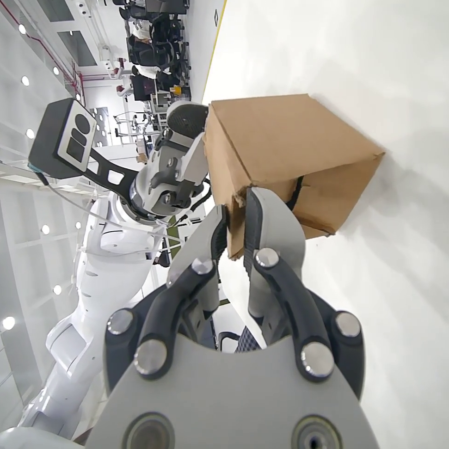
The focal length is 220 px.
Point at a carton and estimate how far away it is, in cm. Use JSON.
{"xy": [287, 146], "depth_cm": 12.5}
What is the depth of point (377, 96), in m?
0.114
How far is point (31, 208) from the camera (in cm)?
442.3
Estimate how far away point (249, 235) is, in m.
0.106
